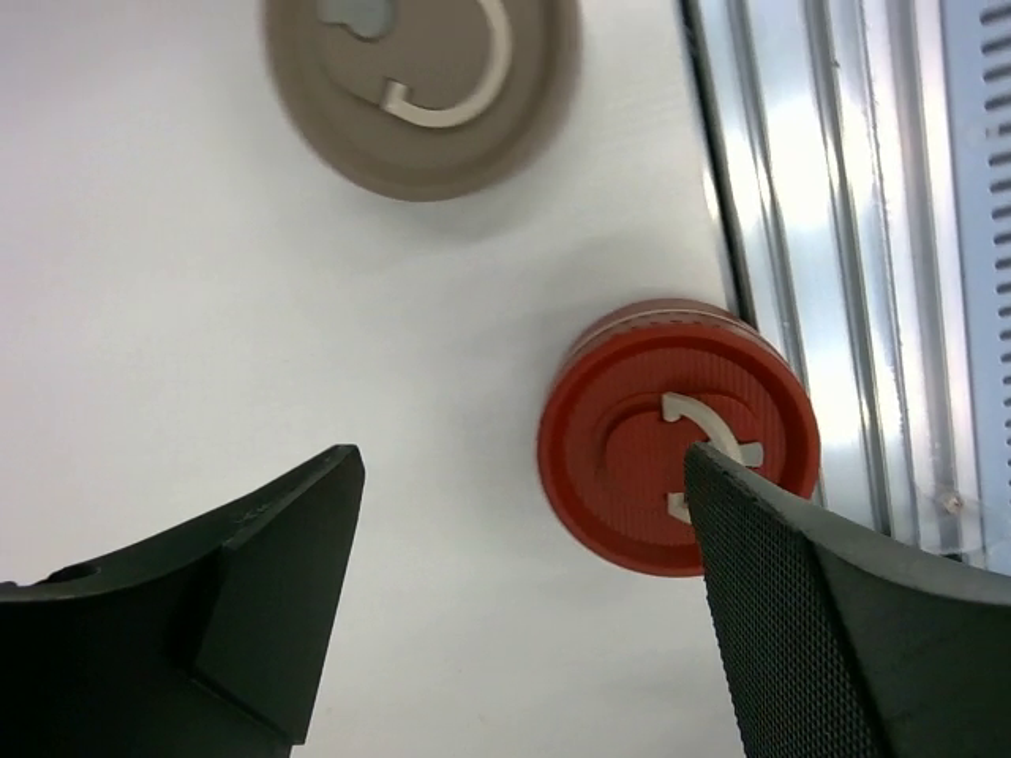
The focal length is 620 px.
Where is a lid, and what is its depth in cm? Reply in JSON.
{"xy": [422, 98], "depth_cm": 22.4}
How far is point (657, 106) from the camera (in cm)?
27.0
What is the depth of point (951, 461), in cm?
29.9
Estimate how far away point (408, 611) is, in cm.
38.1
